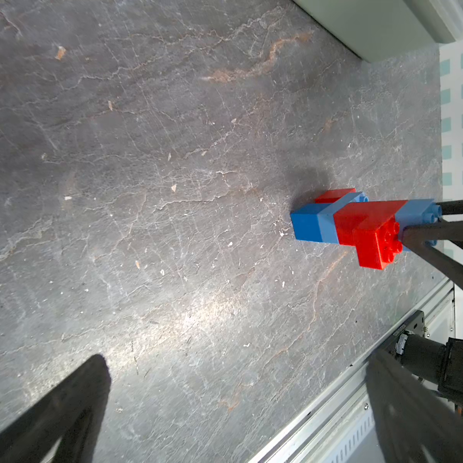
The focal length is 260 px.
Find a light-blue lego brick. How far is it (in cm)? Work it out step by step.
Pixel: (421, 211)
Opposite edges: (399, 223), (435, 203)
Size in the image = √((435 − 399)² + (223 − 203)²) = 41 px
Actual size ≈ 3.5 cm
Depth = focal length × actual size / size in the image = 260 × 3.5 / 41 = 22.2 cm
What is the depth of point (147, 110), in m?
0.203
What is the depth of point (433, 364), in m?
0.420
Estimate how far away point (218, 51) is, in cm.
23.8
